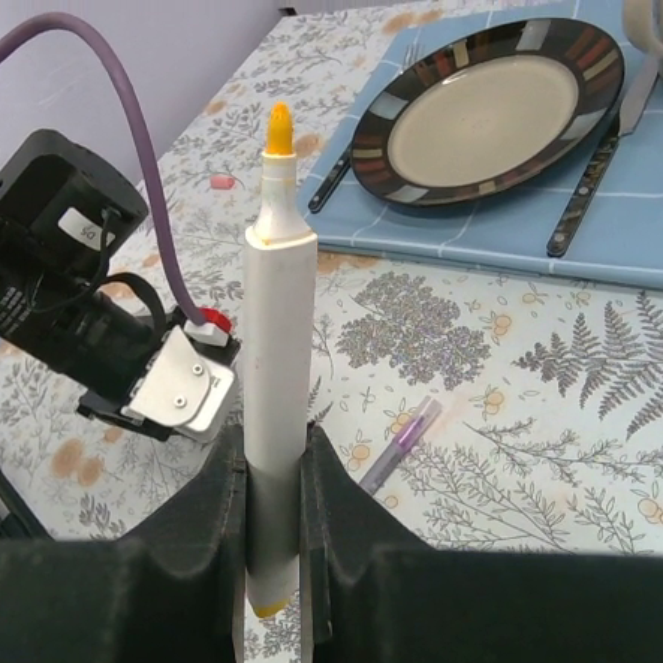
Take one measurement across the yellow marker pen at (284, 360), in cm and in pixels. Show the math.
Actual size: about 1.2 cm
Endpoints: (243, 360), (311, 361)
Size in pixels = sqrt((311 - 243)^2 + (361 - 360)^2) = 68 px
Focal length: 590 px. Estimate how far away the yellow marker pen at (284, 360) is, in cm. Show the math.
Depth = focal length * actual size / size in pixels = 590 * 1.2 / 68 = 10.4 cm
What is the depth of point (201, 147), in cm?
75.3
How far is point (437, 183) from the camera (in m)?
0.484
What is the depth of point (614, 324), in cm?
36.3
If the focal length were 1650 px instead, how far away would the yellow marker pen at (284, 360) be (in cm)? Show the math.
Depth = focal length * actual size / size in pixels = 1650 * 1.2 / 68 = 29.1 cm
